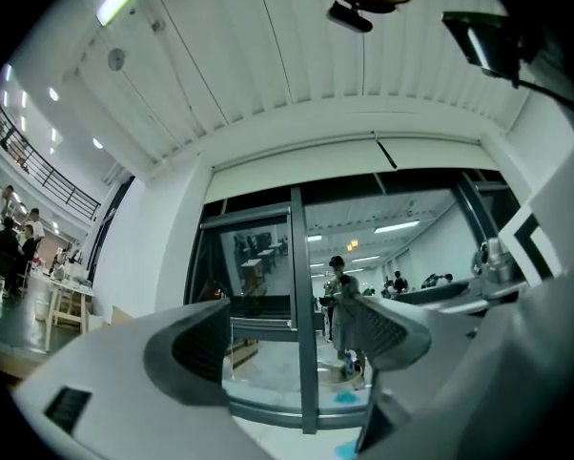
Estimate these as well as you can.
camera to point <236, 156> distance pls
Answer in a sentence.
It's 134.9 cm away.
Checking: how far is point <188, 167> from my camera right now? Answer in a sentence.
Its depth is about 128.1 cm.
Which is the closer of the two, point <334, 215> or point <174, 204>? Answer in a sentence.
Point <174, 204> is closer.
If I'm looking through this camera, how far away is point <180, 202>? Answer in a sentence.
It's 102.3 cm away.
